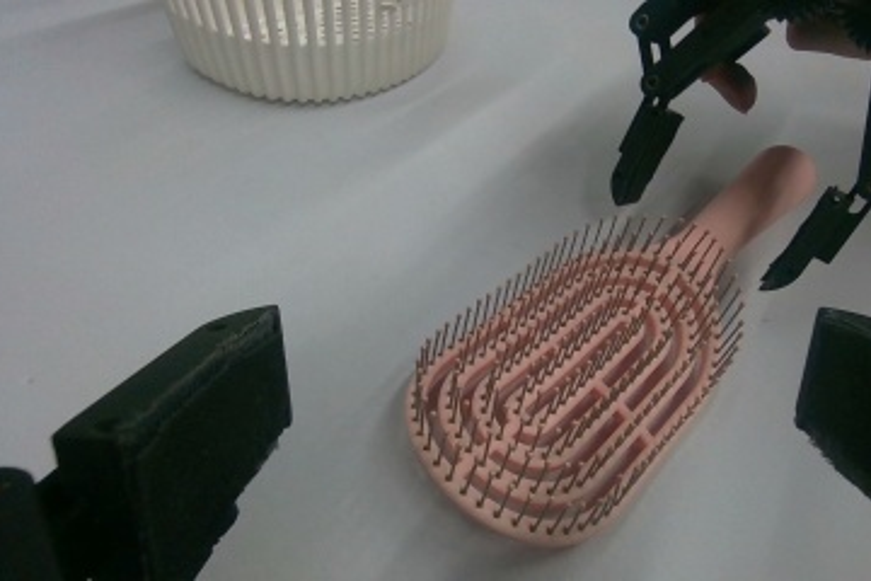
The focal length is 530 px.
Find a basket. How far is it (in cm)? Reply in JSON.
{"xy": [308, 52], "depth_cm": 23.3}
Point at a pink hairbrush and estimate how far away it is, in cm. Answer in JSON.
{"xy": [569, 374], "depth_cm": 16.7}
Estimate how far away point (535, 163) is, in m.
0.258
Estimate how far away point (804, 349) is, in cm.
20.5
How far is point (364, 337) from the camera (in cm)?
17.9
